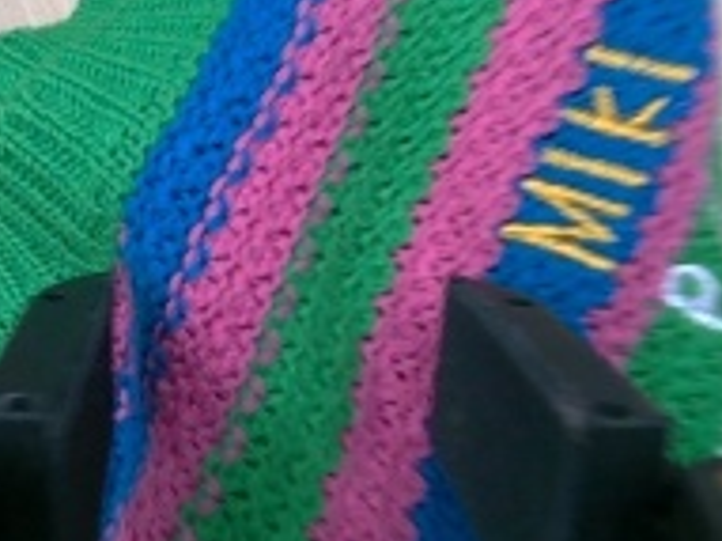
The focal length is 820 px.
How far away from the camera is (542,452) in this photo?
74 mm

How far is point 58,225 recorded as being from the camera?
0.364 feet

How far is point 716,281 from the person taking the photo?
118 millimetres

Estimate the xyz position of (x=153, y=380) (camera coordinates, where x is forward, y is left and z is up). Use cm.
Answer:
(9.7, 2.5, -1.3)

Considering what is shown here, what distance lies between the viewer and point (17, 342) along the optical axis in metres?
0.076

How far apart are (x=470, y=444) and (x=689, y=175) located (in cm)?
5.6

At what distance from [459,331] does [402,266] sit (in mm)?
14

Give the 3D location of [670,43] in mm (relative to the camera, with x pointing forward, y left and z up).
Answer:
(125, -42, 32)

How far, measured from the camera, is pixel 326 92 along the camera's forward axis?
0.388 feet

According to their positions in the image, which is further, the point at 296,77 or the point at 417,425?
the point at 296,77

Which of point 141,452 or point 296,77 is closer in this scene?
point 141,452

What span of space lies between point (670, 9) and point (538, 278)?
0.049 meters

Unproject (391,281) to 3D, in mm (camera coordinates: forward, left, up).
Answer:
(101, -3, -1)

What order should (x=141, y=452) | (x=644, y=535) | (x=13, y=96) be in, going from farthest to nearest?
(x=13, y=96) > (x=141, y=452) > (x=644, y=535)

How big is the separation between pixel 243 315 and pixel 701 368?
5.2cm

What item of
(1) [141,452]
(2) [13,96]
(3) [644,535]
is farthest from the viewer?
(2) [13,96]

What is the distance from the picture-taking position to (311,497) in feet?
0.312

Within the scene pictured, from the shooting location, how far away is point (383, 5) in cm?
12.7

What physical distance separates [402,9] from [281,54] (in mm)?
19

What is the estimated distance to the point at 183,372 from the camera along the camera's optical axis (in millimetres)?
98

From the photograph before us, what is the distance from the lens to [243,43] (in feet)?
0.412
